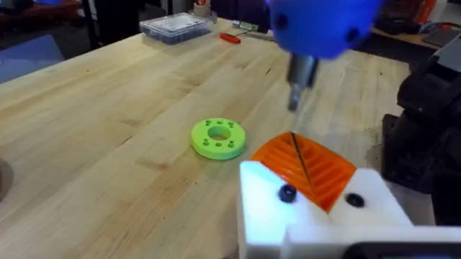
Q1. What's the bright green disc at (x=218, y=134)'s width? In cm, please.
A1. 8.4

Q2. Can you tell how far the dark screw at (x=287, y=193) is from the camera? In cm, please.
A2. 11.0

Q3. Can you tell how far the bright green disc at (x=218, y=134) is from the camera? In cm, please.
A3. 44.0

